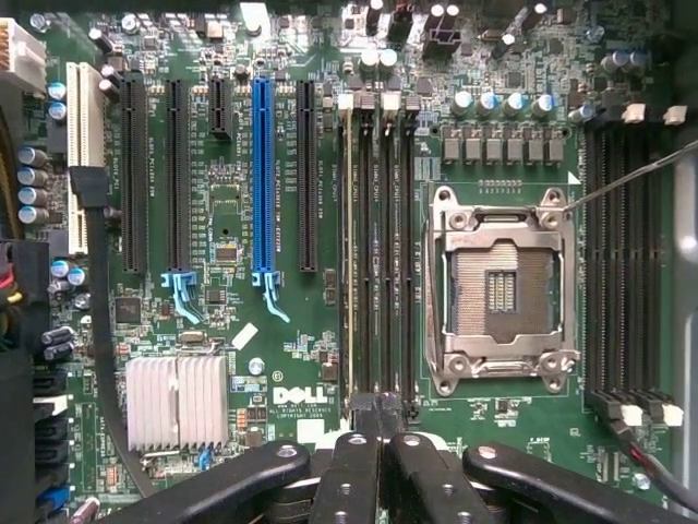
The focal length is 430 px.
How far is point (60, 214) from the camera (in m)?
0.20
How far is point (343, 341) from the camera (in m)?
0.21
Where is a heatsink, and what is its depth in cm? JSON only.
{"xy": [176, 399], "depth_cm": 19.9}
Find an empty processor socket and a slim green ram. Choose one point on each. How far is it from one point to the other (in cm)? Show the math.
Empty processor socket: at (496, 288), depth ≈ 21.3 cm
Slim green ram: at (349, 251), depth ≈ 20.6 cm
Difference in the image plane ≈ 7.5 cm
Depth difference = 21.3 - 20.6 = 0.7 cm
Distance = sqrt(difference in the image plane^2 + depth difference^2) = sqrt(7.5^2 + 0.7^2) = 7.5 cm
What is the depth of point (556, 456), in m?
0.22
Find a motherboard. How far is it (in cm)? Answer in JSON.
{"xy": [230, 234], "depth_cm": 20.8}
